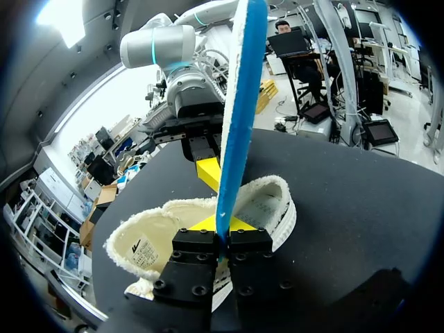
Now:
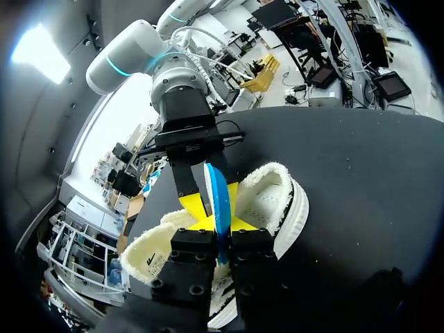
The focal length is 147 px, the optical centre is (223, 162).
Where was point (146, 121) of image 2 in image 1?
[135, 114]
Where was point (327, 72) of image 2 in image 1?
[321, 109]
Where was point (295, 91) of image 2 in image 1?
[286, 120]
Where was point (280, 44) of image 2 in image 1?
[284, 72]
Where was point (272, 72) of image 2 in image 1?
[269, 97]
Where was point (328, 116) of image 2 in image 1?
[315, 148]
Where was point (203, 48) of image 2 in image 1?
[211, 58]
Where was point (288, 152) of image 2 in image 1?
[276, 171]
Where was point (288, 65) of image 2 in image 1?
[285, 94]
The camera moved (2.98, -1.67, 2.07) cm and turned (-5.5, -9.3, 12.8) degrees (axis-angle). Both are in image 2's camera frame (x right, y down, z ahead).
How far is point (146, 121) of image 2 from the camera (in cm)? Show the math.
In image 1: (135, 114)
Lens distortion: too large to triangulate
Estimated depth ≈ 393.9 cm
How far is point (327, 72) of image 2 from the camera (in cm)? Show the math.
In image 1: (321, 109)
Lens distortion: too large to triangulate
Estimated depth ≈ 70.3 cm
